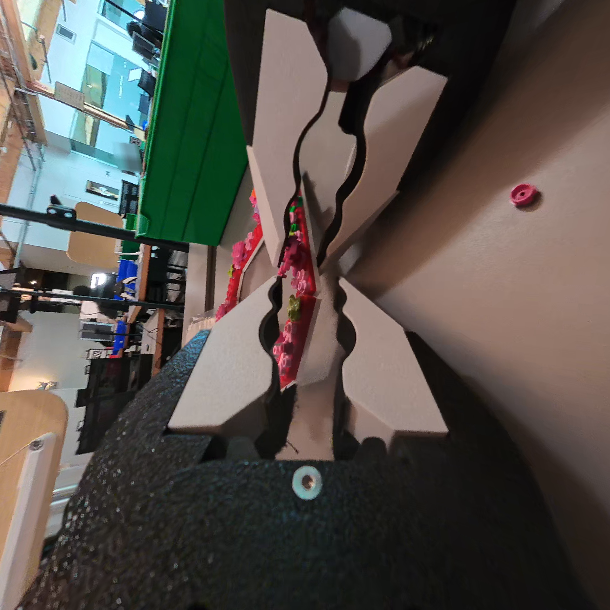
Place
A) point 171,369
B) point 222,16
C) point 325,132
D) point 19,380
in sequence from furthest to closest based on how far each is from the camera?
point 19,380, point 222,16, point 325,132, point 171,369

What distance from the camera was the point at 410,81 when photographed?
9.5 centimetres

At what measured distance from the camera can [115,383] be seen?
278.6 centimetres

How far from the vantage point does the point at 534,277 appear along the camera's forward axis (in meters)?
0.088

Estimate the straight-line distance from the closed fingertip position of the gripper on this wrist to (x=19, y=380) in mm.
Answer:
7329

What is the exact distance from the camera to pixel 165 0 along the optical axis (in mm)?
3871

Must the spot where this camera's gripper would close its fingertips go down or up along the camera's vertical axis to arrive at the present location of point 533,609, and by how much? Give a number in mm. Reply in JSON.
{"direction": "down", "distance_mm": 59}

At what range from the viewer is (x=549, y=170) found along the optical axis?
8.8cm

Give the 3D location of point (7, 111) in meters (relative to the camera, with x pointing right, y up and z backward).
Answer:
(-5.571, 3.620, -4.792)

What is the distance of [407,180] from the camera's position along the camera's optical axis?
0.115 meters

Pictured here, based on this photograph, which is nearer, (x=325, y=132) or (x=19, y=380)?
(x=325, y=132)

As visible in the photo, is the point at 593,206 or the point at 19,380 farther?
the point at 19,380

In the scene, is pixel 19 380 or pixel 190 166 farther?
pixel 19 380

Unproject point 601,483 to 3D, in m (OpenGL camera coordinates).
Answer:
(0.082, -0.049, -0.071)

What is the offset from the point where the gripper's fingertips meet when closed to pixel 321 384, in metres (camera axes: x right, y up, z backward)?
(0.010, -0.067, -0.015)

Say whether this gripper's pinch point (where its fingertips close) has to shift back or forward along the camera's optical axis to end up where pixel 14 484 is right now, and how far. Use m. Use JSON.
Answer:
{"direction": "forward", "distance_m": 0.133}

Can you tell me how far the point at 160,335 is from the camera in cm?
141.0

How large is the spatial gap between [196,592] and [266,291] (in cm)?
9.3

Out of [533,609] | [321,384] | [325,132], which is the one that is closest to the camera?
[533,609]

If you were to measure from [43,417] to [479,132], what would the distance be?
50.7cm

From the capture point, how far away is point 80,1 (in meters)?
4.614

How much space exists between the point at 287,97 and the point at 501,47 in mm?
91

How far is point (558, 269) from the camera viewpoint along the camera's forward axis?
83mm

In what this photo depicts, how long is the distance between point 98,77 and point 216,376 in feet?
24.759

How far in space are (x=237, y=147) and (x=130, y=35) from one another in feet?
19.327

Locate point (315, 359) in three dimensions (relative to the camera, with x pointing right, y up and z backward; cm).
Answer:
(0.7, -3.7, -17.5)

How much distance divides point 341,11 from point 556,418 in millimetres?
158
